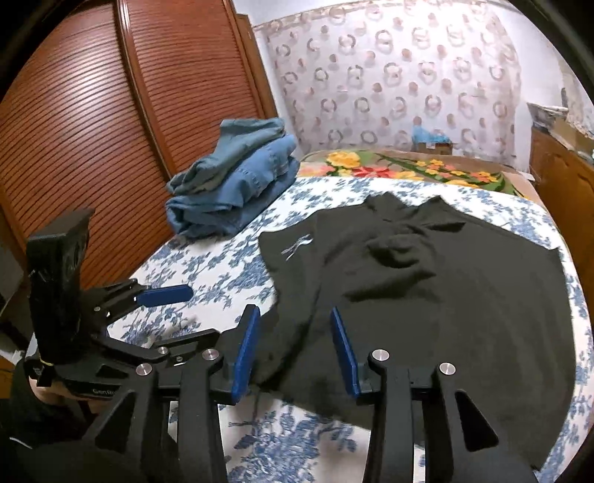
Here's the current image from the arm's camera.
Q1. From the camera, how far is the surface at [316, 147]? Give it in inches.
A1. 81.7 in

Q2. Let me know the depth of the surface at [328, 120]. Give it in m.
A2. 1.834 m

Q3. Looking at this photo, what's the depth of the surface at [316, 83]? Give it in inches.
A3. 64.1 in

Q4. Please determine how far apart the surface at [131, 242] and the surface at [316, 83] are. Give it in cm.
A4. 190.3 cm

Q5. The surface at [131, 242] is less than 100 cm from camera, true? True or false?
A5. true

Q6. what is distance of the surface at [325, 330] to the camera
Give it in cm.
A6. 17.8 cm

